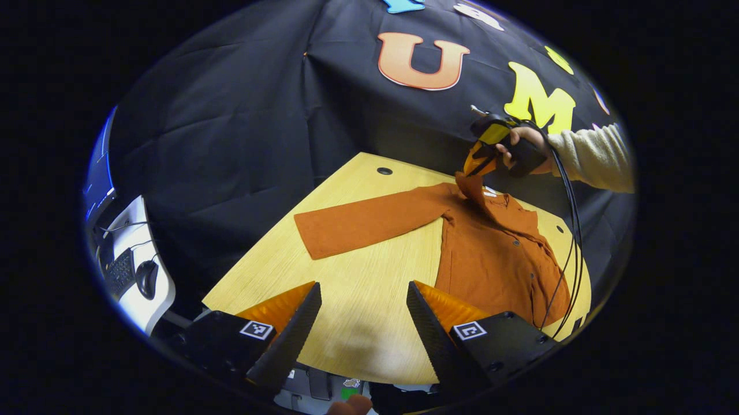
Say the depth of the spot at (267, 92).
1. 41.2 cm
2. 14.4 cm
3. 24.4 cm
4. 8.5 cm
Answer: 1
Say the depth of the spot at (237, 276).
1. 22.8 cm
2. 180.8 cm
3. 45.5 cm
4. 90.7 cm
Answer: 1
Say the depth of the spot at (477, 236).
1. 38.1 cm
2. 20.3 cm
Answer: 1
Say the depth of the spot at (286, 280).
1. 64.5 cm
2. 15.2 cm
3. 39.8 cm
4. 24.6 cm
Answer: 4
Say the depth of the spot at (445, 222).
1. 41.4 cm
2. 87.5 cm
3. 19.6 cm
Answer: 1
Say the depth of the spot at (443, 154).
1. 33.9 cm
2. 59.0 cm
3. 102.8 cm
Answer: 2
